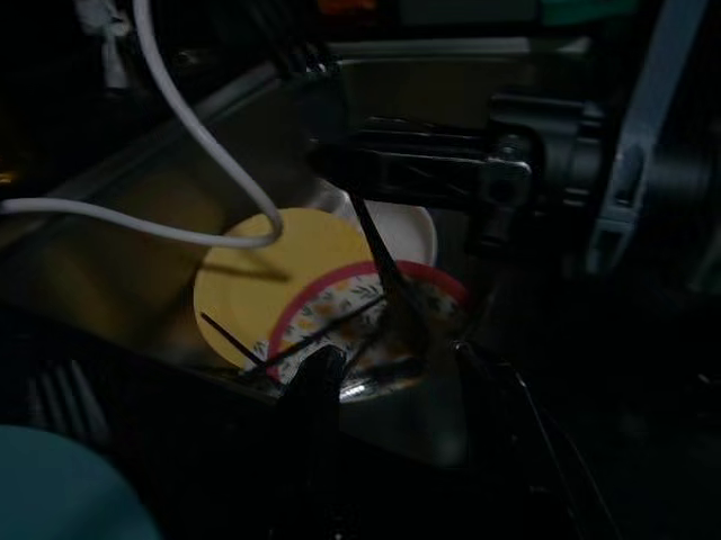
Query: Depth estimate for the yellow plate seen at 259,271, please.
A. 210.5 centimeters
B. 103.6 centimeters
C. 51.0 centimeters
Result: C. 51.0 centimeters
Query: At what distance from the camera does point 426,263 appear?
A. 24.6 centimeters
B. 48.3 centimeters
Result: B. 48.3 centimeters
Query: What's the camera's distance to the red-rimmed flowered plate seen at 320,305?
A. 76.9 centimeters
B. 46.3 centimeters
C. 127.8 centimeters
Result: B. 46.3 centimeters
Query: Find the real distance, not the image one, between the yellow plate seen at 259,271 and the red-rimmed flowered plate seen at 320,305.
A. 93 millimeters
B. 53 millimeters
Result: A. 93 millimeters
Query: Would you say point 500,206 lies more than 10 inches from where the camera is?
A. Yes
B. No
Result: B. No
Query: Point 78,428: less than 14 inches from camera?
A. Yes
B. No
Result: A. Yes
